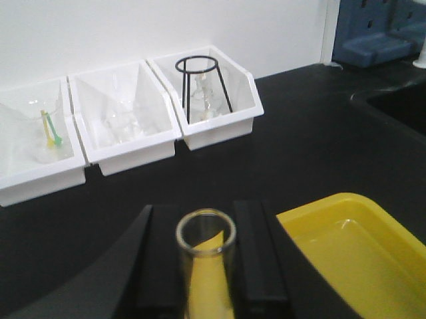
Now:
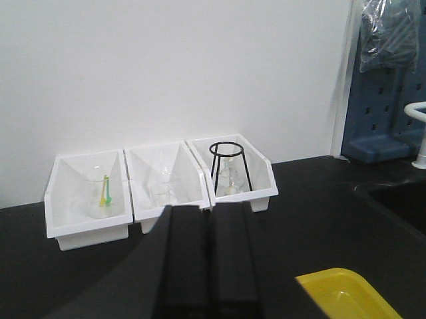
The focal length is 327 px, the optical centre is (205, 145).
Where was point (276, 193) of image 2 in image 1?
[261, 112]
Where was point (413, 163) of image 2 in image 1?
[414, 62]
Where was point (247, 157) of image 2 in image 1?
[223, 73]
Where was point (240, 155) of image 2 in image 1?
[215, 71]
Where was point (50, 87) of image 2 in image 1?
out of view
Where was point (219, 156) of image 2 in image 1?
[189, 74]
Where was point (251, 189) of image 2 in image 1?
[232, 111]
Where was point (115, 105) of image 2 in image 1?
[44, 16]
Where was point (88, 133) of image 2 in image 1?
[15, 58]
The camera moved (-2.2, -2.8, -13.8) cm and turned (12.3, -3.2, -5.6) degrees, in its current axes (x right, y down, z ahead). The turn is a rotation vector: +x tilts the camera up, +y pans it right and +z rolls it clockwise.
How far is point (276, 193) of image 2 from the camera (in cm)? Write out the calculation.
In image 1: (261, 112)
Lens distortion: small
Corrected for the turn = (261, 112) rotated by (-12.3, 3.2, 5.6) degrees = (280, 189)
Shift in x = 280 - 276 = 4 px, too small to triangulate
Depth: about 72.3 cm
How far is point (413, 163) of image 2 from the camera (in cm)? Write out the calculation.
In image 1: (414, 62)
Lens distortion: small
Corrected for the turn = (414, 62) rotated by (-12.3, 3.2, 5.6) degrees = (439, 154)
Shift in x = 439 - 413 = 26 px
Pixels from centre = 439 - 205 = 234 px
Depth = (focal length * move right - pixels from centre * move ahead) / shift = (327 * (-2.2) - 234 * (-13.8)) / 26 = (-719.4 - (-3229.2)) / 26 = 2509.8 / 26 = 96.5 cm
